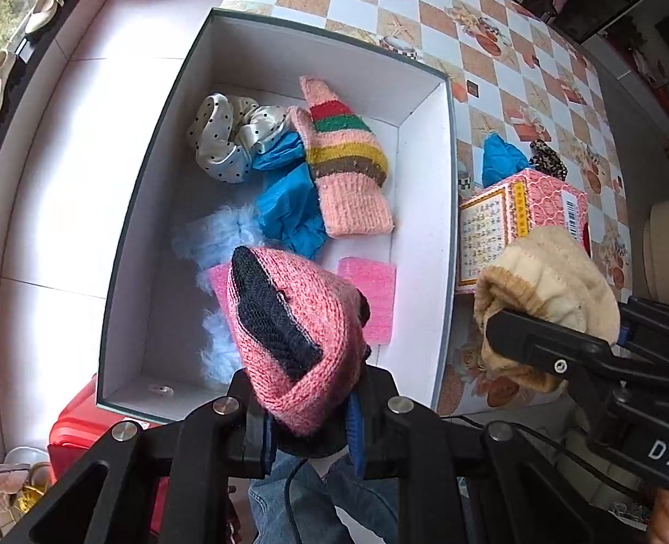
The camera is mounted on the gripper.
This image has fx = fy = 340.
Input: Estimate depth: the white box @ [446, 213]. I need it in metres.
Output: Estimated at 0.224 metres.
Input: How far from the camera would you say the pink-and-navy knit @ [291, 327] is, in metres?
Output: Estimated at 0.085 metres.
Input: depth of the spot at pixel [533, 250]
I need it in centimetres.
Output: I'd estimate 11.7 centimetres.
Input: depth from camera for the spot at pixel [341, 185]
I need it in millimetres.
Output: Its depth is about 245 millimetres.
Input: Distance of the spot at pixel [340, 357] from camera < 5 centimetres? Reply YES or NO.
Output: NO.
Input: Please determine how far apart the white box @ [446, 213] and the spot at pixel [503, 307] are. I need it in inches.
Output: It's about 4.5 inches.
